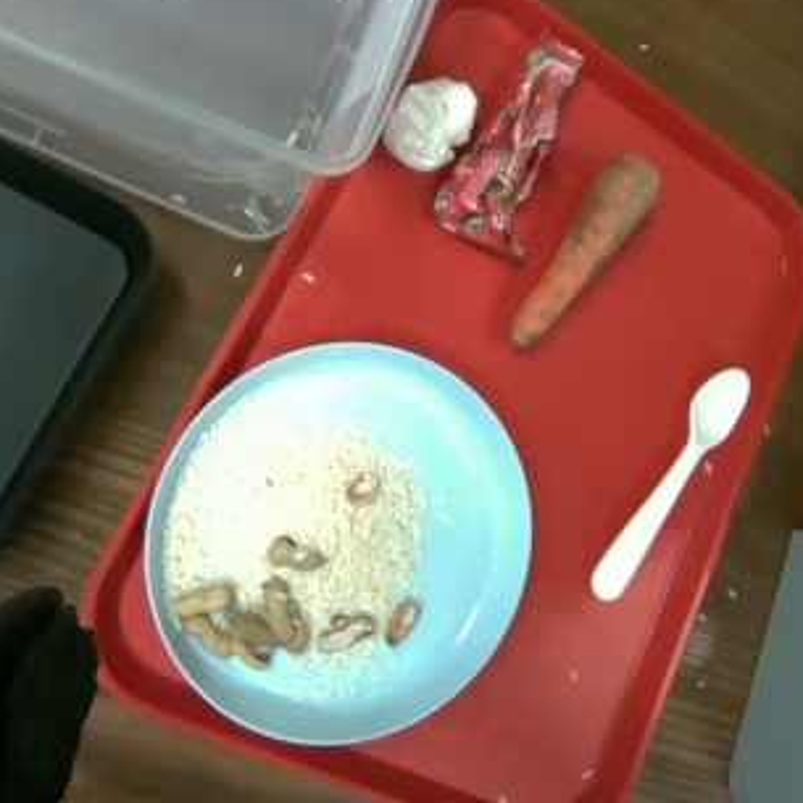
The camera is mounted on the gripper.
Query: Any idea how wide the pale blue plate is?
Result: Approximately 18.3 cm.
